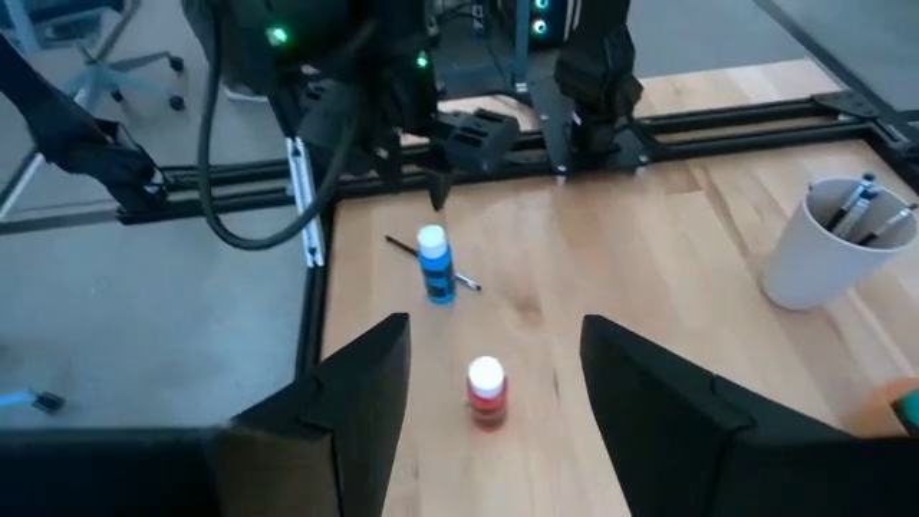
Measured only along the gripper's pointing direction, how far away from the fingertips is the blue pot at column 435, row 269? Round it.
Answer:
33 cm.
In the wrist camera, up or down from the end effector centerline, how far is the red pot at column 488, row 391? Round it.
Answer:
Should be 17 cm down.
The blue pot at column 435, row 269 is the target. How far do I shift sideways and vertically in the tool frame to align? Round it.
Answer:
Shift 3 cm left and 12 cm down.
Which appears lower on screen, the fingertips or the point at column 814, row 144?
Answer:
In the picture, the fingertips appear lower than the point at column 814, row 144.
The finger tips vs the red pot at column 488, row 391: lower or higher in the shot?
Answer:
The finger tips are higher in the shot.
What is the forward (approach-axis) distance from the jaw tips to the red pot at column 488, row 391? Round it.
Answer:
20 cm or so.
